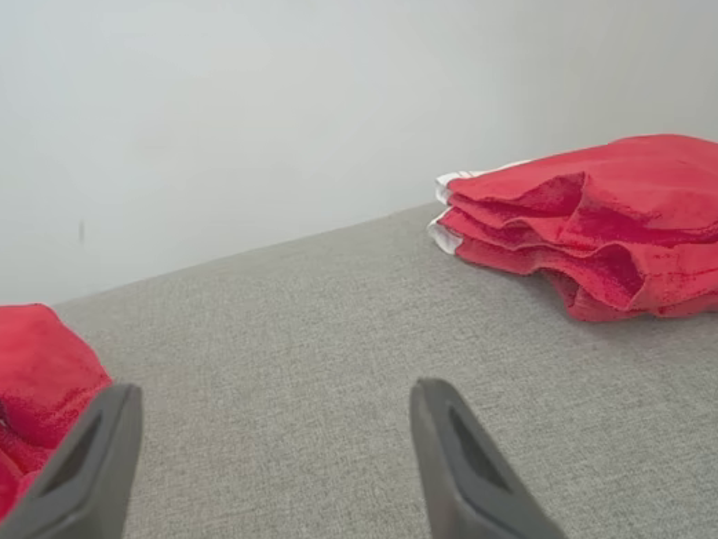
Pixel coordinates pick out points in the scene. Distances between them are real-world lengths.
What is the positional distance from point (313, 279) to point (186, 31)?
10.64 inches

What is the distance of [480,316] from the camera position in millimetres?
307

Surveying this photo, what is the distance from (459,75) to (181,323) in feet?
1.129

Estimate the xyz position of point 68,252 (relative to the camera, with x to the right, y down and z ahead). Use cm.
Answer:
(-25.4, -1.6, 58.3)

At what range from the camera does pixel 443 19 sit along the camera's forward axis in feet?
1.880

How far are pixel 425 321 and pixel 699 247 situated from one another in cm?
11.1

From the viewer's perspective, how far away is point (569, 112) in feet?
2.020

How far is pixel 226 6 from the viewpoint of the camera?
542 mm

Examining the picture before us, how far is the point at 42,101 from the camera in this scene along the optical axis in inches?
21.23

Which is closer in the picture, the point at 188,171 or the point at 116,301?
the point at 116,301

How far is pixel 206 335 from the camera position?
0.337 m

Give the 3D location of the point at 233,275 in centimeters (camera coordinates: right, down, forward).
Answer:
(-7.6, 0.3, 41.4)

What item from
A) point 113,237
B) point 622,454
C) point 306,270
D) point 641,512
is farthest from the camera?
point 113,237

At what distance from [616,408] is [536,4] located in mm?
427

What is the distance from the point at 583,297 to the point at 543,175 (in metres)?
0.065

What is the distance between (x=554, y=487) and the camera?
0.696 ft

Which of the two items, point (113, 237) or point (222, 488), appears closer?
point (222, 488)

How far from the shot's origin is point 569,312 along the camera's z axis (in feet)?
0.932

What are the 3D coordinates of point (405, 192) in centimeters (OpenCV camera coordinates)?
(4.1, -6.6, 61.7)

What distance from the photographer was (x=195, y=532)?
214mm

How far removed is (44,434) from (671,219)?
0.255 metres

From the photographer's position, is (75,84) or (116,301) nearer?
(116,301)

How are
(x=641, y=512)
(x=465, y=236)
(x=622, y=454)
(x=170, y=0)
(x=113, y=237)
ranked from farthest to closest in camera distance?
(x=113, y=237)
(x=170, y=0)
(x=465, y=236)
(x=622, y=454)
(x=641, y=512)
